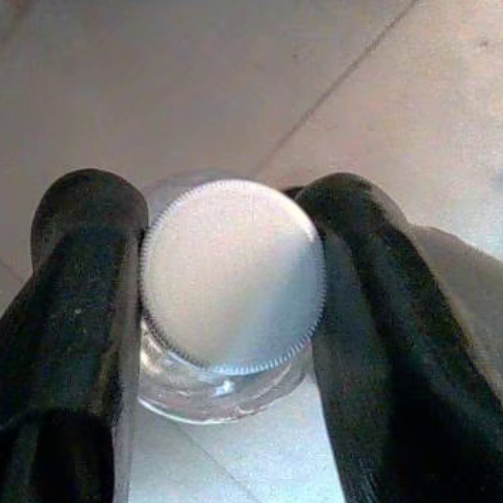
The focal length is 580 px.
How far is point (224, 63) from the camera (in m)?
0.62
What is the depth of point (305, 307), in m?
0.08
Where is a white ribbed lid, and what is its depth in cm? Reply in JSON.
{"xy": [232, 282], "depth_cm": 8.2}
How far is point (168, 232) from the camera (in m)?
0.08
